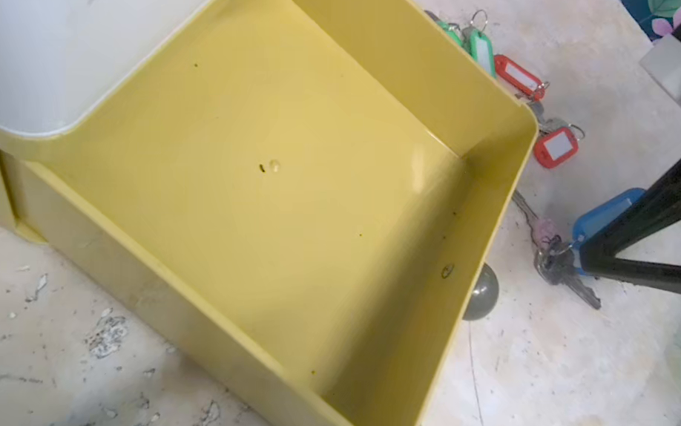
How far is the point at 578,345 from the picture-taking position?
0.292 m

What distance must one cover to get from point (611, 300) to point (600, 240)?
0.081m

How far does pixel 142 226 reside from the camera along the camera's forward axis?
0.712ft

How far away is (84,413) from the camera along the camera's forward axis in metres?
0.186

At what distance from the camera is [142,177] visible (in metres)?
0.226

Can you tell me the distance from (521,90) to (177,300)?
12.34 inches

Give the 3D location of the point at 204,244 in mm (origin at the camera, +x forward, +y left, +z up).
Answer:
(227, 60, -13)

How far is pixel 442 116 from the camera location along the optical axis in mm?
295

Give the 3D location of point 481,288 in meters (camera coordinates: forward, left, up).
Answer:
(0.262, -0.076, -0.038)

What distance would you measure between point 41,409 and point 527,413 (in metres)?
0.221

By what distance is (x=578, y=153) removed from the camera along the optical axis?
1.234 feet

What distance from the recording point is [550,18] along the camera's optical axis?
447 millimetres

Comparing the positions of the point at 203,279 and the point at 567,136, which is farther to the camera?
the point at 567,136

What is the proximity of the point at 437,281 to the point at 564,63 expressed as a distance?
0.284m

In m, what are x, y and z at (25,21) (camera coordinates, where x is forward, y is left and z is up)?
(0.110, 0.066, 0.038)

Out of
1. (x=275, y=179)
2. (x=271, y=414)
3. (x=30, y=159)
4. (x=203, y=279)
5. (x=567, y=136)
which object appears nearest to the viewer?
(x=30, y=159)

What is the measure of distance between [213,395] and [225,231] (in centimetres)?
6.8

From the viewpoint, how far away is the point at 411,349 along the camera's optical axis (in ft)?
0.699

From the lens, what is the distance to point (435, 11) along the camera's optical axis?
1.247 feet

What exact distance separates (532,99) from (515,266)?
0.148 metres

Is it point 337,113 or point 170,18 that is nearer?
point 170,18

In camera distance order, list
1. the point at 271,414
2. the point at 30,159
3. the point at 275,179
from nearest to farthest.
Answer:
the point at 30,159 → the point at 271,414 → the point at 275,179

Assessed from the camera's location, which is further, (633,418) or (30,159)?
(633,418)
